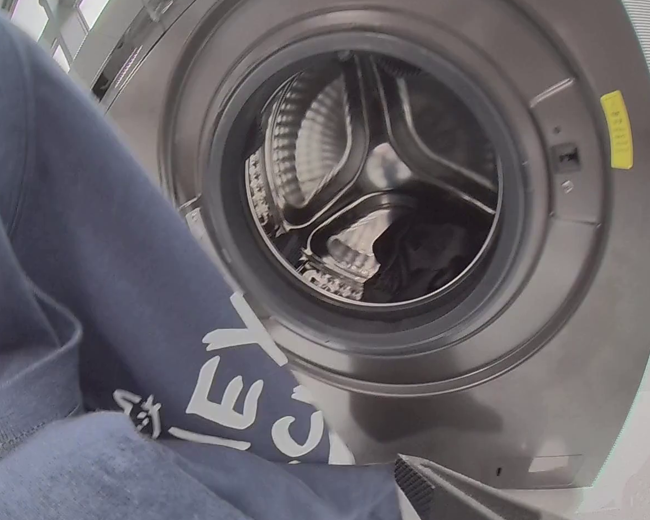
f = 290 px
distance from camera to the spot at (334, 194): 581 millimeters
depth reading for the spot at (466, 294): 283 millimeters
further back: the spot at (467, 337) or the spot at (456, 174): The spot at (456, 174)
